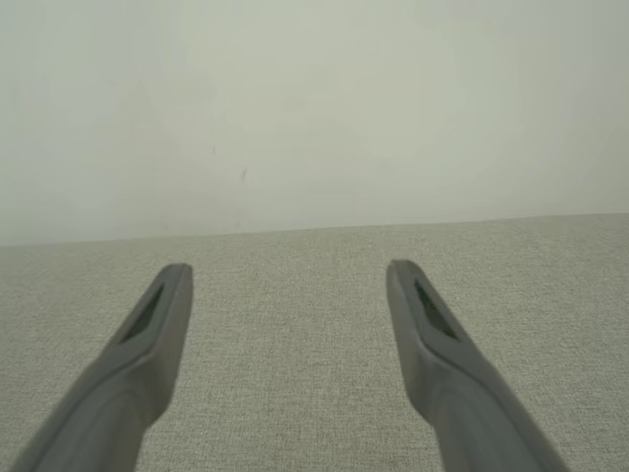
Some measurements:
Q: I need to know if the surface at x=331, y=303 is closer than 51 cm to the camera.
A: Yes
